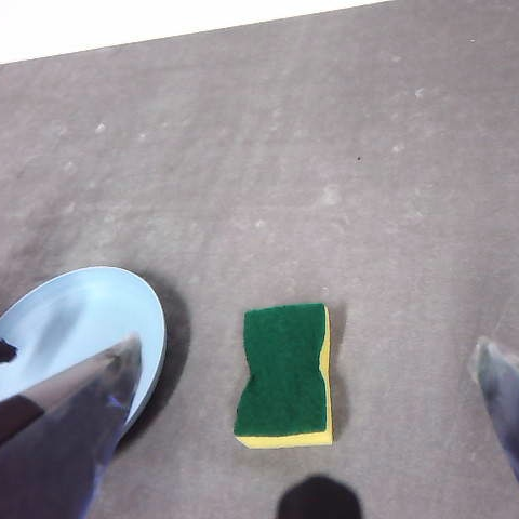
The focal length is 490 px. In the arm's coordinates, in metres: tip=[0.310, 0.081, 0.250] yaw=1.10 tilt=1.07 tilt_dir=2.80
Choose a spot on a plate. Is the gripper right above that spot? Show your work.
Plate: at (77, 325)
Where the gripper would land: below the image
Offset right in the image ~ -0.277 m
Offset up in the image ~ 0.180 m
Image right, in the arm's axes = (cos(yaw), sin(yaw)) = (cos(1.10), sin(1.10)) = (0.454, 0.891)
Image up, in the arm's axes = (-sin(yaw), cos(yaw)) = (-0.891, 0.454)
Move = offset right * image right + offset up * image up = -0.277 * (0.454, 0.891) + 0.180 * (-0.891, 0.454) = (-0.286, -0.165) m
Goal = tip + move = (0.310, 0.081) + (-0.286, -0.165) = (0.024, -0.084) m
Length of the move = sqrt((-0.286)**2 + (-0.165)**2) = 0.330 m
Lined up (within 0.02 m)? 0.330 >= 0.02, so no
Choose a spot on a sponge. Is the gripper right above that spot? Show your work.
Sponge: at (283, 373)
Where the gripper would land: below the image
Offset right in the image ~ -0.065 m
Offset up in the image ~ 0.097 m
Image right, in the arm's axes = (cos(yaw), sin(yaw)) = (cos(1.10), sin(1.10)) = (0.454, 0.891)
Image up, in the arm's axes = (-sin(yaw), cos(yaw)) = (-0.891, 0.454)
Move = offset right * image right + offset up * image up = -0.065 * (0.454, 0.891) + 0.097 * (-0.891, 0.454) = (-0.116, -0.014) m
Goal = tip + move = (0.310, 0.081) + (-0.116, -0.014) = (0.194, 0.067) m
Length of the move = sqrt((-0.116)**2 + (-0.014)**2) = 0.117 m
Lined up (within 0.02 m)? 0.117 >= 0.02, so no
